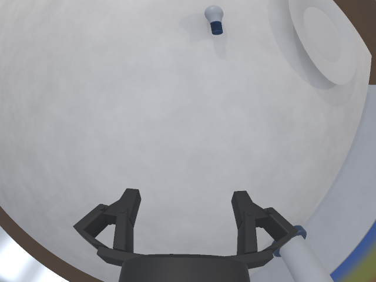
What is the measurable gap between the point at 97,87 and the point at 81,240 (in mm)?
319

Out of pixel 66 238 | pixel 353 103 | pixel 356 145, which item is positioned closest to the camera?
pixel 353 103

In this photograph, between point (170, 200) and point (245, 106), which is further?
point (170, 200)

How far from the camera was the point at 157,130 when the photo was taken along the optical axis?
19.6 cm

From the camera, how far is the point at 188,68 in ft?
0.588

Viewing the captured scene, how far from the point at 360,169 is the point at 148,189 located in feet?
1.763

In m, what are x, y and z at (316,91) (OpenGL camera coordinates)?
(0.208, 0.080, -0.189)

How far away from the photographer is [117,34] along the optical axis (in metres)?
0.162

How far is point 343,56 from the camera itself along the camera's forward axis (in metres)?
0.166

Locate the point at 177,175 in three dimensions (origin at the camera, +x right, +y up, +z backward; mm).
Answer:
(-14, -47, -212)

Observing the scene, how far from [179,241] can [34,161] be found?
31.2 cm

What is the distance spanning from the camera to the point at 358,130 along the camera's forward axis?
0.288m

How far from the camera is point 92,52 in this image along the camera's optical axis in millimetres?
166

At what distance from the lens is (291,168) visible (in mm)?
219

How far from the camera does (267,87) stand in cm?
18.7

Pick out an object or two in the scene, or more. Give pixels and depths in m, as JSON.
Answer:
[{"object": "bulb", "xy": [214, 19], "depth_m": 0.147}, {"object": "plate", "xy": [325, 39], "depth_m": 0.162}]

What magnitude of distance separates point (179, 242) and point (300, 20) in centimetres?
42.9

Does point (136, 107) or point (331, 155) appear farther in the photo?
point (331, 155)
